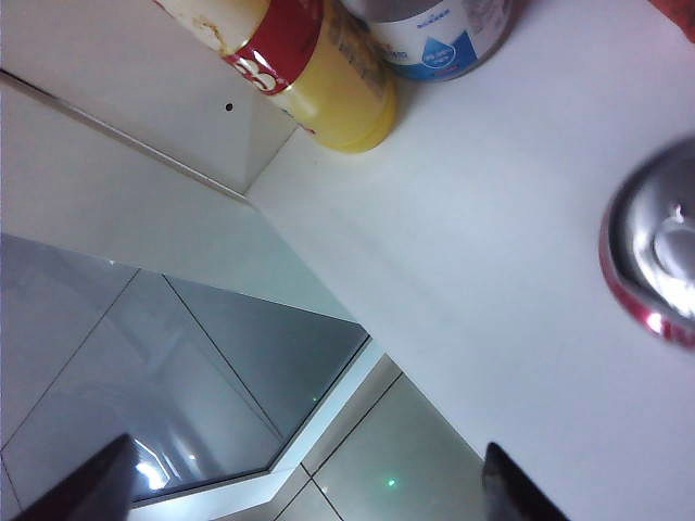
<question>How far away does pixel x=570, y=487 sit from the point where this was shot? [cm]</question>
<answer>About 22.9 centimetres from the camera.</answer>
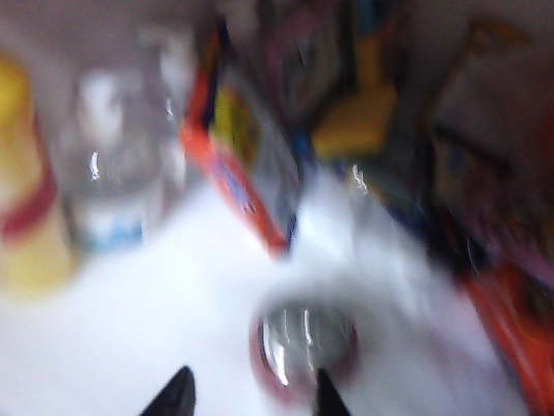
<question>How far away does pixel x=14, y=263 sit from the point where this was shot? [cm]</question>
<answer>About 31.7 centimetres from the camera.</answer>
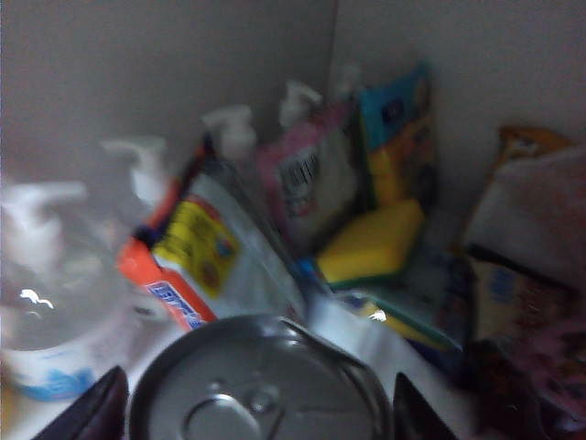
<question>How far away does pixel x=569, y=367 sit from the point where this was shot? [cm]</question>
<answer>About 25.6 centimetres from the camera.</answer>
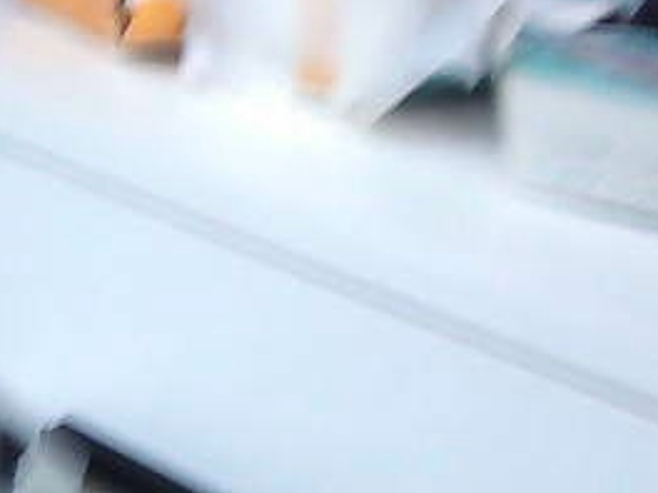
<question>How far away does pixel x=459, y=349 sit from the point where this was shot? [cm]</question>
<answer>About 32.8 centimetres from the camera.</answer>
